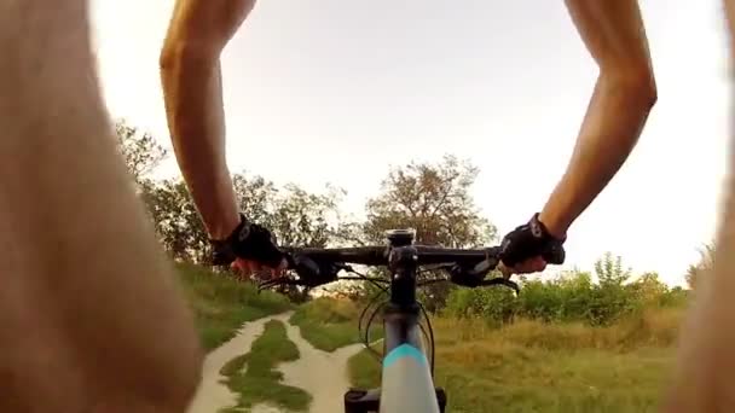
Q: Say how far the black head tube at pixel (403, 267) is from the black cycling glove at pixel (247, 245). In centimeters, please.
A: Straight line: 29.2 cm.
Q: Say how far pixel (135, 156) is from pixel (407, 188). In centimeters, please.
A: Straight line: 71.7 cm.
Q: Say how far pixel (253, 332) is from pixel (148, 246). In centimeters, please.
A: Straight line: 58.8 cm.
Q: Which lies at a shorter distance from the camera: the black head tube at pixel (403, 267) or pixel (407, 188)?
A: Looks like the black head tube at pixel (403, 267).
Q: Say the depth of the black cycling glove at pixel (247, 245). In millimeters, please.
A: The camera is 2584 mm from the black cycling glove at pixel (247, 245).
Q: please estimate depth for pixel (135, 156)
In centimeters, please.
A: Pixel (135, 156) sits about 381.2 cm away.
